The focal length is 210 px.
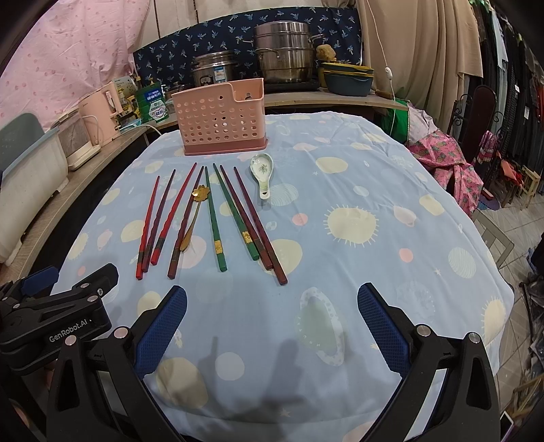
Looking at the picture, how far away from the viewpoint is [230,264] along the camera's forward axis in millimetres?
213

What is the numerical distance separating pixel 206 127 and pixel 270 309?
36.2cm

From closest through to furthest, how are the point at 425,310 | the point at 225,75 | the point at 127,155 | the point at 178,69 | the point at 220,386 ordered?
1. the point at 220,386
2. the point at 425,310
3. the point at 127,155
4. the point at 225,75
5. the point at 178,69

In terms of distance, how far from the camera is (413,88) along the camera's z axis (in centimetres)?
87.6

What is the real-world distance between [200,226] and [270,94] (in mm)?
796

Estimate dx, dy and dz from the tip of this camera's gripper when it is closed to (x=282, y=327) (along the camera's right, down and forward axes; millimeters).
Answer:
(6, 46, 33)

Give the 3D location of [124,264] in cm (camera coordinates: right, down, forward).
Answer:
(-19.3, 4.7, 22.1)

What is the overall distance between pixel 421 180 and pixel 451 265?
17.7 centimetres

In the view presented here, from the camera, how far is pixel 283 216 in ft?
0.842

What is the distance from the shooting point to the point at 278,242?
0.229 meters

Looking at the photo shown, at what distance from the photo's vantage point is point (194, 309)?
0.179m

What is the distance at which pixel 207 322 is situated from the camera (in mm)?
169

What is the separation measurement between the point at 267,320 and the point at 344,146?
35.7cm

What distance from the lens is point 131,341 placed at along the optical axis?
61mm

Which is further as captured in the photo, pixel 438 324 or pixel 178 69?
pixel 178 69

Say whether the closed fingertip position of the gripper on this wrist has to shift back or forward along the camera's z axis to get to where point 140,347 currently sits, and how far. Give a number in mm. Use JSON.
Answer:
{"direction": "back", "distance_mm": 70}

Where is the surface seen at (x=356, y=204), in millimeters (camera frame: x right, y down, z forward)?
(110, -32, 262)

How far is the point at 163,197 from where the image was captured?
1.017 ft

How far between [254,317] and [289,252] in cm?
7.7

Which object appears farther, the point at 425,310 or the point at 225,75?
the point at 225,75

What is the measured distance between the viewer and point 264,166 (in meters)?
0.329

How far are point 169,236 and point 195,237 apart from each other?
0.041 metres

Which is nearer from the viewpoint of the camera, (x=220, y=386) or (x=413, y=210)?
(x=220, y=386)

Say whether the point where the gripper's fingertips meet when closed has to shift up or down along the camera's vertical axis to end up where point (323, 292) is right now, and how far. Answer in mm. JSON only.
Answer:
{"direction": "down", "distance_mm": 22}

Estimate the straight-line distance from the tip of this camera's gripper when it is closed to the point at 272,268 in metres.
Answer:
0.077

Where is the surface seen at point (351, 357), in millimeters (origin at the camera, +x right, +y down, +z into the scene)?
(62, 103, 137)

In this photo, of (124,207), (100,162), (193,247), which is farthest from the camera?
(100,162)
